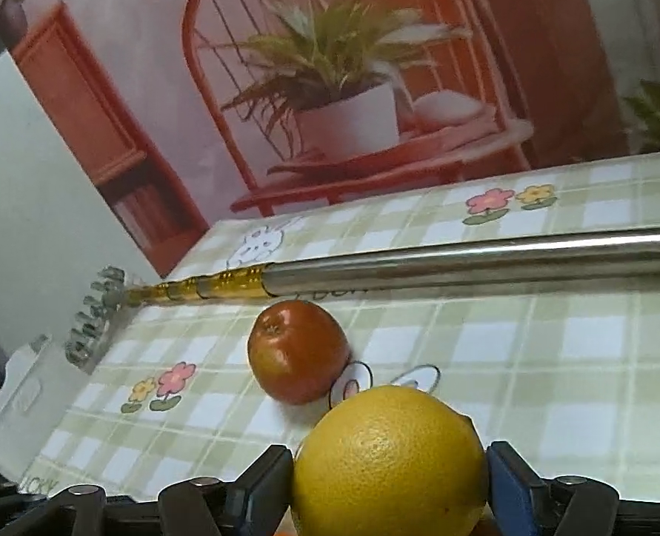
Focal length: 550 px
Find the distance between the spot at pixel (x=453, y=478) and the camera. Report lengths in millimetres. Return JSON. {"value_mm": 119}
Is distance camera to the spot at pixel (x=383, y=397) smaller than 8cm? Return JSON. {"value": false}
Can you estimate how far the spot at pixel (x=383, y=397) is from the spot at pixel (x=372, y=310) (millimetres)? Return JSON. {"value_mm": 267}
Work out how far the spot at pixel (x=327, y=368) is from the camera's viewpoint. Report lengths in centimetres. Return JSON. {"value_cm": 33.6}
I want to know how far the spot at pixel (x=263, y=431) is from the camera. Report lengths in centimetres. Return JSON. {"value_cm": 35.0}
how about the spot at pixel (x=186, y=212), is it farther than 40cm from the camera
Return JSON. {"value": true}
